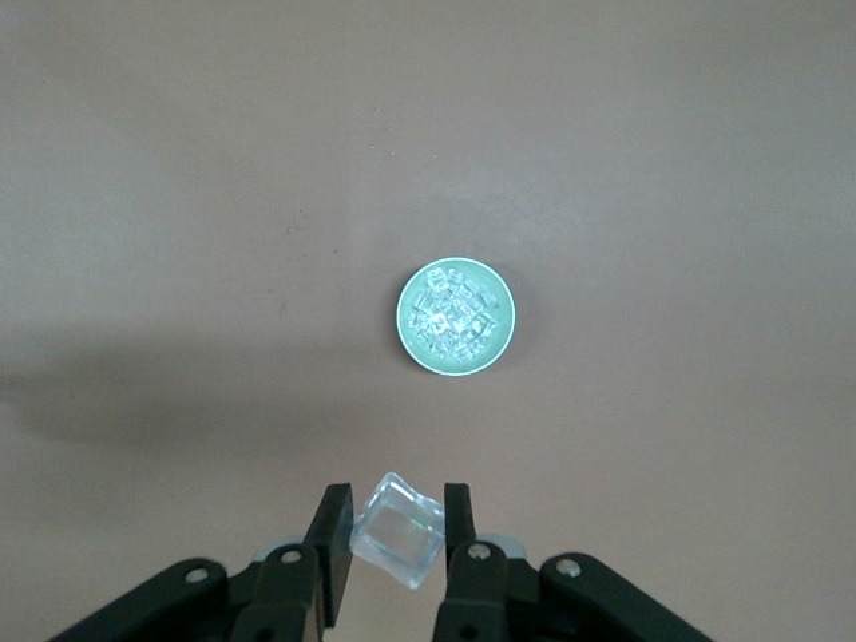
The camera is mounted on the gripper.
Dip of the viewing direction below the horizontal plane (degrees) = 84
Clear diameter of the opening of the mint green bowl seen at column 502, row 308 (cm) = 12.7
